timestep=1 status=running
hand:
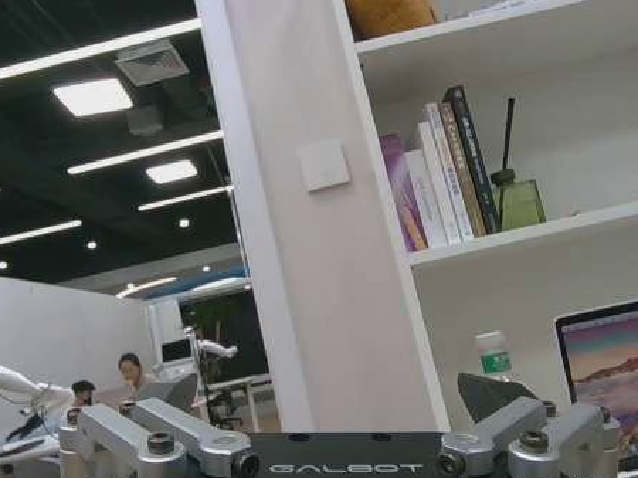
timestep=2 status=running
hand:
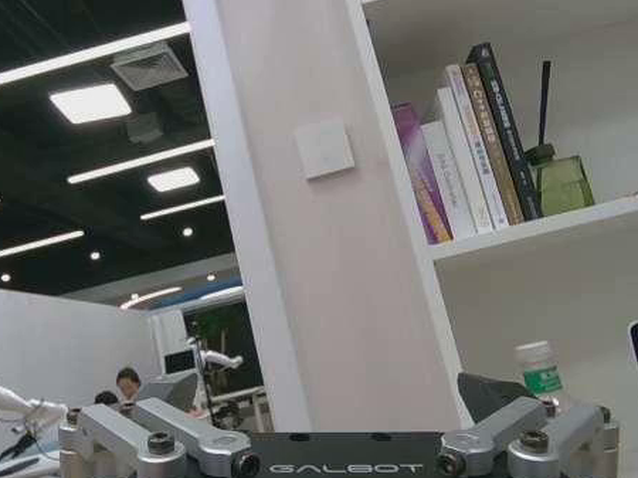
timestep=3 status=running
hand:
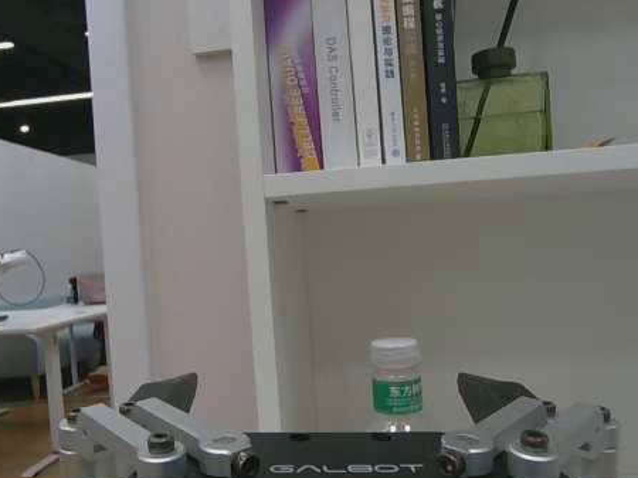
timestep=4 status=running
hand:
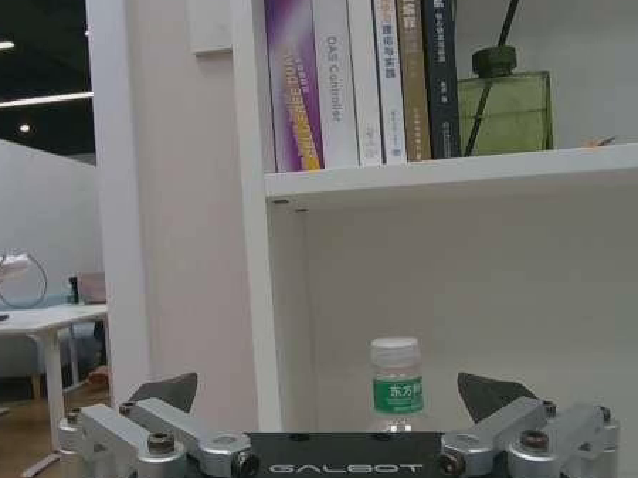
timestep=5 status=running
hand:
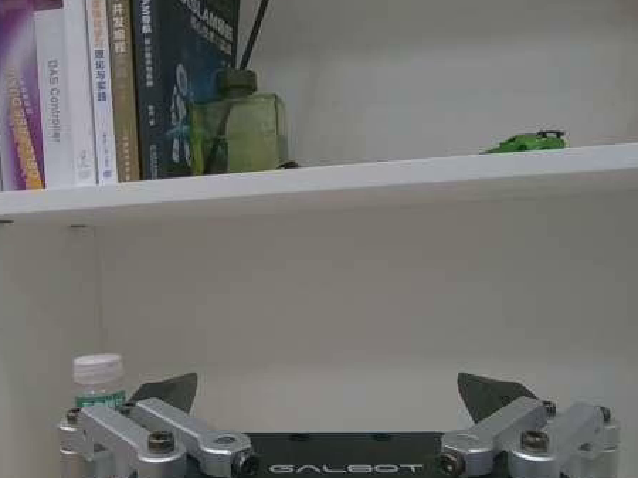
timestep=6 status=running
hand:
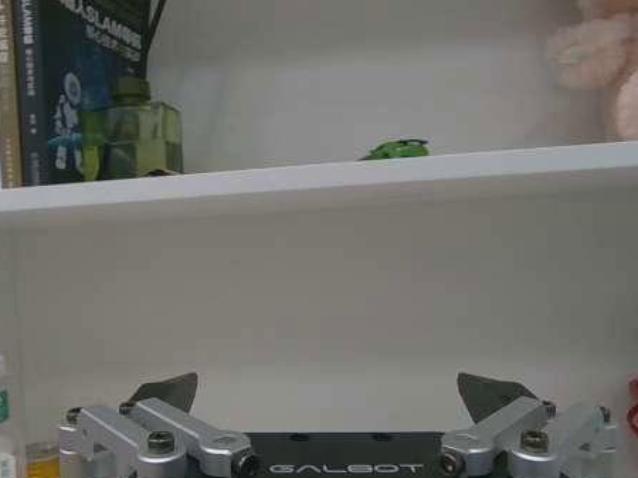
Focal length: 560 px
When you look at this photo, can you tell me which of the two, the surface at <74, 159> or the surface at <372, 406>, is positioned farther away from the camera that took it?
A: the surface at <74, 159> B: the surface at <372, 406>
B: the surface at <372, 406>
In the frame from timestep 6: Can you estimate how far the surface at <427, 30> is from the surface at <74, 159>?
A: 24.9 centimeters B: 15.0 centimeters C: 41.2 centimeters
C: 41.2 centimeters
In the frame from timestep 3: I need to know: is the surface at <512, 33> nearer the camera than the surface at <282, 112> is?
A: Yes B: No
B: No
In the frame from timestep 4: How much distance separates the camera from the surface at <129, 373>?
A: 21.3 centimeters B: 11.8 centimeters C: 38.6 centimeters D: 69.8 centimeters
D: 69.8 centimeters
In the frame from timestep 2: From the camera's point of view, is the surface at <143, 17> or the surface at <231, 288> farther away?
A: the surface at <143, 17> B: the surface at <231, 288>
B: the surface at <231, 288>
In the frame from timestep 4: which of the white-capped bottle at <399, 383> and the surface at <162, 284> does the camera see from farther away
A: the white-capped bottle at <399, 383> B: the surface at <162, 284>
B: the surface at <162, 284>
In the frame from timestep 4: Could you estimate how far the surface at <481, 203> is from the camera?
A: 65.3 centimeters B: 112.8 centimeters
A: 65.3 centimeters
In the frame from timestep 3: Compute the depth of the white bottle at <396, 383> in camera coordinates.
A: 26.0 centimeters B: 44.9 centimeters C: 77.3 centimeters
B: 44.9 centimeters
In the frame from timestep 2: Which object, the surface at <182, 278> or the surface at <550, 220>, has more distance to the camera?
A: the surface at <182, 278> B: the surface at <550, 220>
A: the surface at <182, 278>
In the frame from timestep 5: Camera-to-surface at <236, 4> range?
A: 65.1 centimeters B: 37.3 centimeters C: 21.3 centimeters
A: 65.1 centimeters
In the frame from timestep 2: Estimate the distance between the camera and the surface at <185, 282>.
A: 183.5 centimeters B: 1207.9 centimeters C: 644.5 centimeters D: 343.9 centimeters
C: 644.5 centimeters
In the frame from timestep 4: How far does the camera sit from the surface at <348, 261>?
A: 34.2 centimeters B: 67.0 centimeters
B: 67.0 centimeters
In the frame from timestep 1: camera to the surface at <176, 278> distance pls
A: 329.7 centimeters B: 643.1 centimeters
B: 643.1 centimeters
